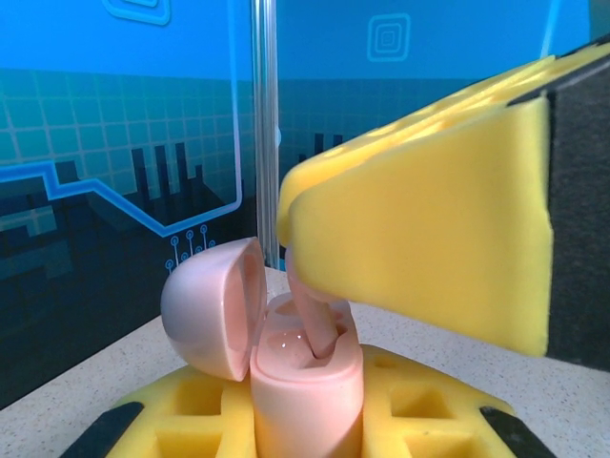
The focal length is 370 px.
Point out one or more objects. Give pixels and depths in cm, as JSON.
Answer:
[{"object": "pale pink charging case", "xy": [303, 396], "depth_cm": 6.8}, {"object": "pale pink earbud", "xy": [317, 324], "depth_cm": 7.8}]

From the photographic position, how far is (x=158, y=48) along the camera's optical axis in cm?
57.5

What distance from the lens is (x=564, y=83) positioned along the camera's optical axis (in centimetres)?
4.5

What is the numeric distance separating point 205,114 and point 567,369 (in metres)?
0.72

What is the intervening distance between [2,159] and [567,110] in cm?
54.4

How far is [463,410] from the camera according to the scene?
0.231 feet

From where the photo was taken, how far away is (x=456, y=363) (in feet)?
1.81

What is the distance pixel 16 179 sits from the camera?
0.44 m

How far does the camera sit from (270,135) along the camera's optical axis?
81.0cm

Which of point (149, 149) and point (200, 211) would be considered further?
point (200, 211)

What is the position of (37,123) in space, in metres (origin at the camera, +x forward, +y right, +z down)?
(0.450, -0.328, -0.129)

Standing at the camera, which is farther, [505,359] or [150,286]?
[150,286]

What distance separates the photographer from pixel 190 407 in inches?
3.17

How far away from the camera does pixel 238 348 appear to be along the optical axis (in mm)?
77

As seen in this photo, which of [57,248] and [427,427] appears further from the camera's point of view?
[57,248]

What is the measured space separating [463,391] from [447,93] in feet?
2.13

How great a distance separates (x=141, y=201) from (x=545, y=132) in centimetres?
62.4

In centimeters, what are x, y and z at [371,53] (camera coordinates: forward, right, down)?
(67.2, 12.1, -31.7)
